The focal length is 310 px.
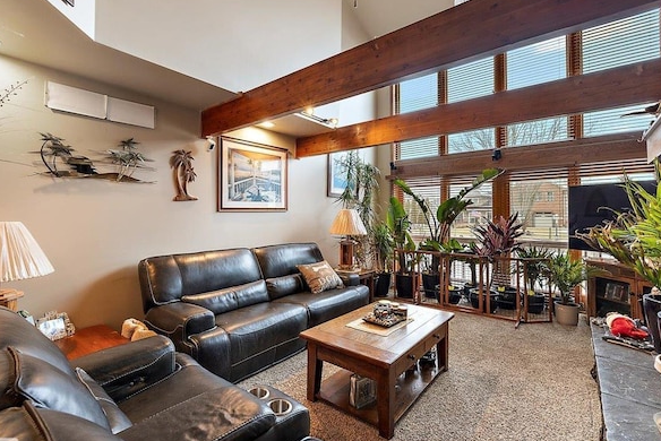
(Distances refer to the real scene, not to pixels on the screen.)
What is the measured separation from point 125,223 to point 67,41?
1474mm

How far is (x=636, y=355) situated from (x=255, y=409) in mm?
1821

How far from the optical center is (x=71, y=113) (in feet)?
8.30

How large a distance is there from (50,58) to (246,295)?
2.45m

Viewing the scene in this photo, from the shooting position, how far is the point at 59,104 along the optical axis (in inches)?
96.7

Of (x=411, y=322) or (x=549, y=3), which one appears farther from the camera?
(x=411, y=322)

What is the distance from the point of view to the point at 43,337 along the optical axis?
1203 millimetres

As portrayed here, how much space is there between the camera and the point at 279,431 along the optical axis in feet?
3.81

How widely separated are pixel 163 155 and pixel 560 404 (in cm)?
405

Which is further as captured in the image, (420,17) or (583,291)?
(420,17)

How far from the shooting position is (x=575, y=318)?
3.76 meters

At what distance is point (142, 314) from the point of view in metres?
2.98

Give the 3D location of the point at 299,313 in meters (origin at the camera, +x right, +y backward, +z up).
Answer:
(-0.30, -2.95, -0.91)

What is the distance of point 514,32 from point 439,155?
4.12 meters

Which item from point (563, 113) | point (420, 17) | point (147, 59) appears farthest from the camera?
point (420, 17)

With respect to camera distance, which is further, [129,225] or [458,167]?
[458,167]

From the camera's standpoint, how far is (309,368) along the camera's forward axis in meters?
2.26

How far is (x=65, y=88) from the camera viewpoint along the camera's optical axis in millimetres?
2479

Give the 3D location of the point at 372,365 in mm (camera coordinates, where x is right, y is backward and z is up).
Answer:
(270, -1922, -924)

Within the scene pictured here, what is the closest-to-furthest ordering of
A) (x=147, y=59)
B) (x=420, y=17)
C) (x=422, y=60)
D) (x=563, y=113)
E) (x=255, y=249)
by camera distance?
(x=422, y=60), (x=147, y=59), (x=563, y=113), (x=255, y=249), (x=420, y=17)

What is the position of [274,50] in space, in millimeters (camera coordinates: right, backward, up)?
(-598, -3311, 1819)

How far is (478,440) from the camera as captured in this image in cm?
184

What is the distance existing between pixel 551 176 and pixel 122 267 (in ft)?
18.6
